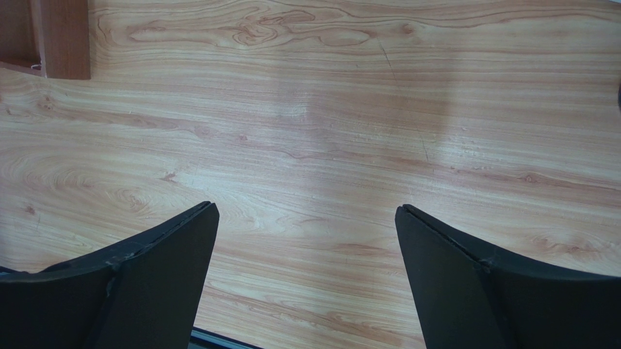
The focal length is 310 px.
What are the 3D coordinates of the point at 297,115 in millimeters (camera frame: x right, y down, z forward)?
(-9, -56, 301)

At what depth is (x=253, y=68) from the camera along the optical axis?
0.994ft

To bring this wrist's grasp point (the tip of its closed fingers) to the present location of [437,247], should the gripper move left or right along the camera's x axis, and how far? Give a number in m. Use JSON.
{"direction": "right", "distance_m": 0.043}

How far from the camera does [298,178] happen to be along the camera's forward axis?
1.040 ft

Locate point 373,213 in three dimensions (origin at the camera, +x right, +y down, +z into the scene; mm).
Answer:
(65, 38, 302)

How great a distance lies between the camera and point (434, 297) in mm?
103

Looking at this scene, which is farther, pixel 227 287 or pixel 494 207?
pixel 227 287

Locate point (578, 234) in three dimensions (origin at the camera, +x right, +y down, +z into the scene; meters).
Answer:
(0.224, 0.050, 0.255)

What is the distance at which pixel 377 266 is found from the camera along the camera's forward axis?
12.38 inches

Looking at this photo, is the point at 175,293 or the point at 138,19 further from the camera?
the point at 138,19

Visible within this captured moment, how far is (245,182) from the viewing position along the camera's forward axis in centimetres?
33.6

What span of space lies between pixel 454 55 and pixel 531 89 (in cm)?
6.3

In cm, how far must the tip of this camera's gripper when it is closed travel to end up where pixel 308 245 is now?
19.1

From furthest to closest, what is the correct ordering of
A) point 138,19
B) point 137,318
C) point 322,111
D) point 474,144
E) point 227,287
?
point 227,287, point 138,19, point 322,111, point 474,144, point 137,318

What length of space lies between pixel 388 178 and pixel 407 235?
164 millimetres

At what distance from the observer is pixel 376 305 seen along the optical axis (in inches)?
12.79

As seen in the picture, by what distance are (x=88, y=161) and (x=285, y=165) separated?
0.270 meters

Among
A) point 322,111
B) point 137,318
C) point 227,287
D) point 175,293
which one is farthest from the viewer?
point 227,287

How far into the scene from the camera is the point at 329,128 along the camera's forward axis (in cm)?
29.5

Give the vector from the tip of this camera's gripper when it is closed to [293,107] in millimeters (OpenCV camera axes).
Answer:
(-12, -81, 151)

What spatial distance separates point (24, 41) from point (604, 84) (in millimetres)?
575

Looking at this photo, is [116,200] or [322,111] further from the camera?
[116,200]

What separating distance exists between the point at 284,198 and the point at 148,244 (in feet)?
0.771

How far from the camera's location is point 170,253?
0.331 feet

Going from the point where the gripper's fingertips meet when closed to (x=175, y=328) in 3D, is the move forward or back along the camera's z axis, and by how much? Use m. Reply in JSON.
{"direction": "back", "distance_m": 0.045}

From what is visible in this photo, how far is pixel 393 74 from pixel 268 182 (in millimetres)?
160

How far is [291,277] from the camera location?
348 mm
